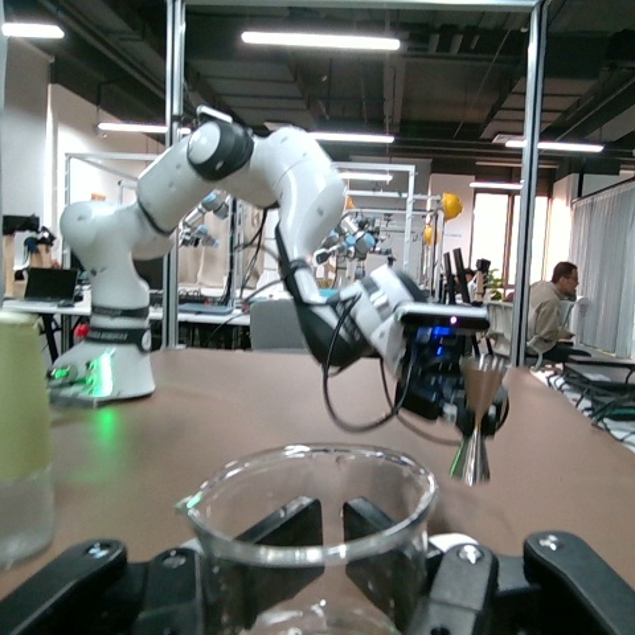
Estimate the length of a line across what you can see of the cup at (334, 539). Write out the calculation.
Actual size ≈ 4.7 cm
Edge pixels: (199, 539), (426, 539)
Apparent size = 426 - 199 = 227 px
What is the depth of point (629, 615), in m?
0.083
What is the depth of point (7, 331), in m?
0.459
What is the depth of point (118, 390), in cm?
101.0
